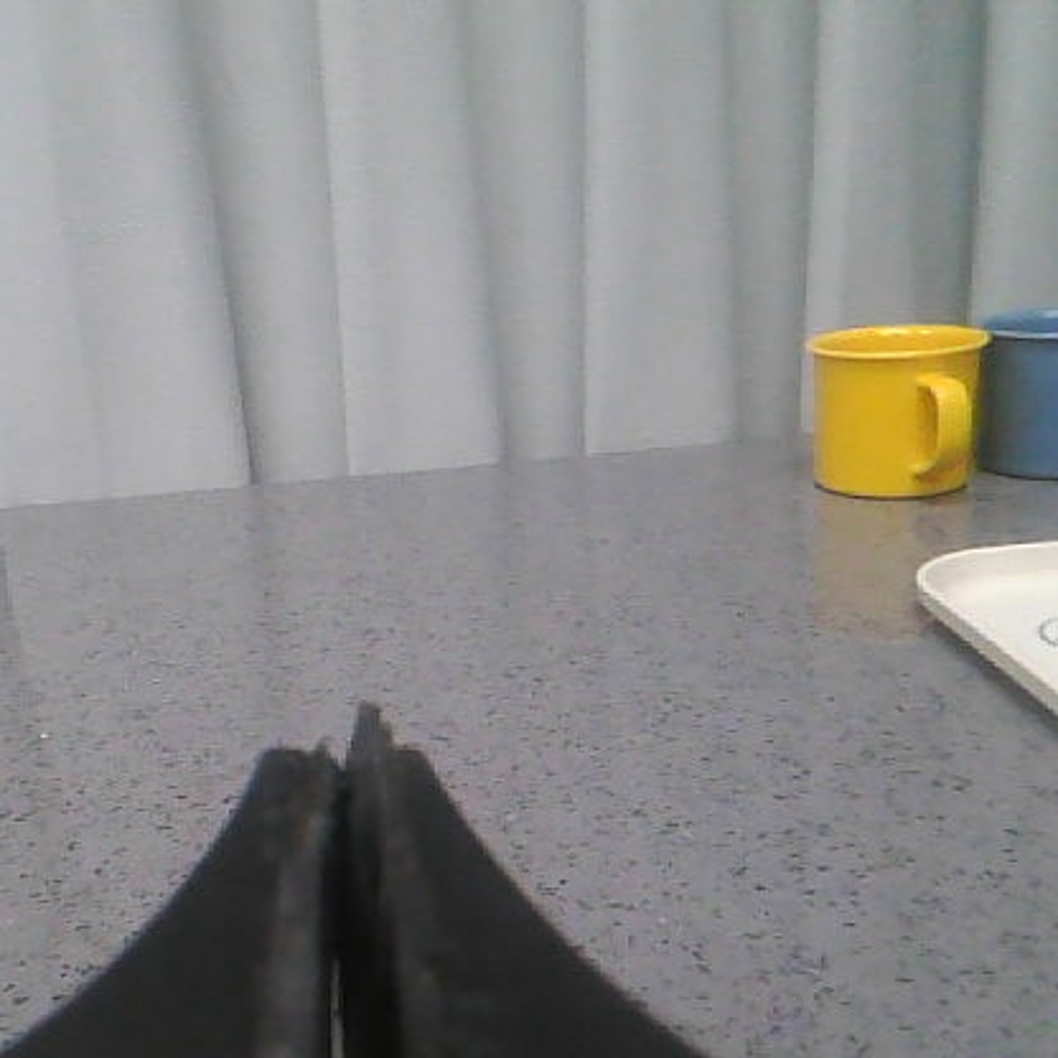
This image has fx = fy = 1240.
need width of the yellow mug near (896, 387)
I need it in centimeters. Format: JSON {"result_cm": 6.7}
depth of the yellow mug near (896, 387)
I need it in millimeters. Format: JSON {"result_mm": 548}
